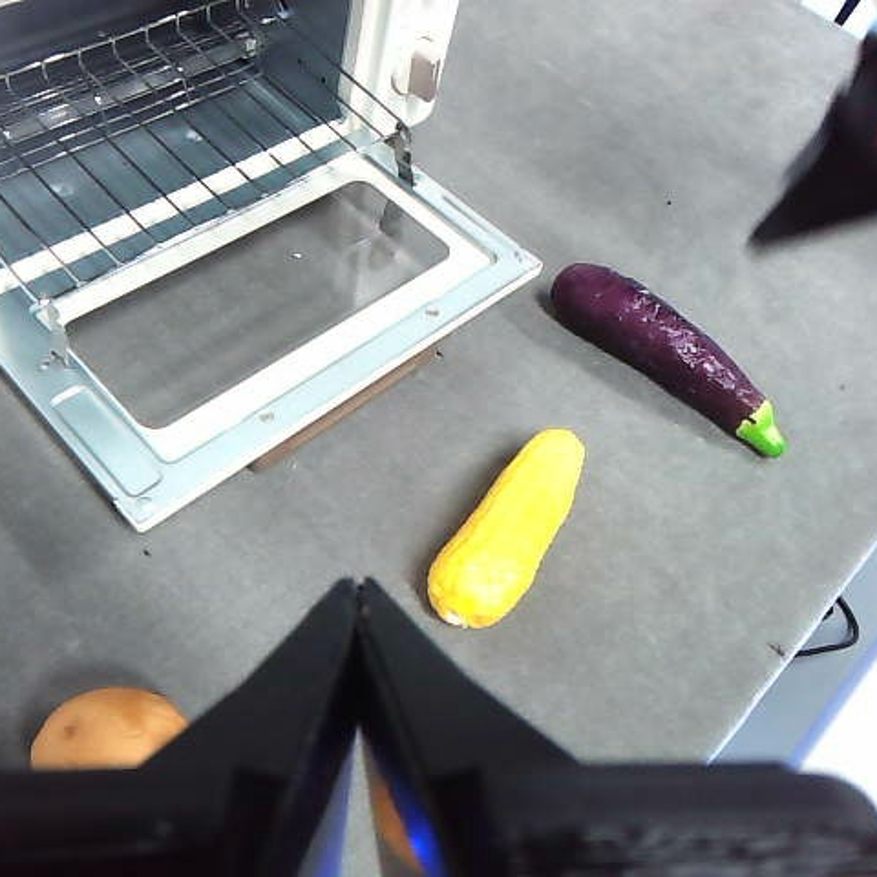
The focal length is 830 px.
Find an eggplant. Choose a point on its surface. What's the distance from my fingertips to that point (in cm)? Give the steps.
Where the fingertips would meet: pixel (362, 638), depth ≈ 12.3 cm
Eggplant: pixel (600, 302), depth ≈ 52.1 cm
Forward = object depth - fingertip depth = 52.1 - 12.3 = 39.8 cm
Right of the fingertips ≈ 15.2 cm
Down from the fingertips ≈ -11.6 cm
Distance = √(forward² + right² + down²) = √(39.8² + 15.2² + (-11.6)²) = 44.2 cm
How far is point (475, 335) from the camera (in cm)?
53.5
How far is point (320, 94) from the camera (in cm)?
56.0
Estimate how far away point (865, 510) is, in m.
0.50
